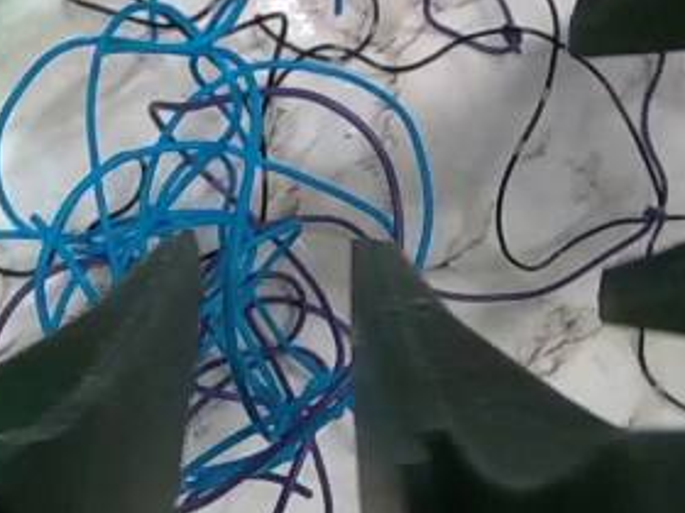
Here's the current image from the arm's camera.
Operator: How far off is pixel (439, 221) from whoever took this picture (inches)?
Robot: 10.2 inches.
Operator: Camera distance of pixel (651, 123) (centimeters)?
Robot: 28.2 centimeters.
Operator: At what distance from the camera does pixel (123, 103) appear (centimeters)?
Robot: 23.5 centimeters.
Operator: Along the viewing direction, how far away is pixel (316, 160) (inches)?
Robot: 9.9 inches.
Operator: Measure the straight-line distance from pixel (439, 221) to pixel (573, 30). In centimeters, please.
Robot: 6.8 centimeters.
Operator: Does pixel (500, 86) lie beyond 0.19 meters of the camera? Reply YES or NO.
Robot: YES.
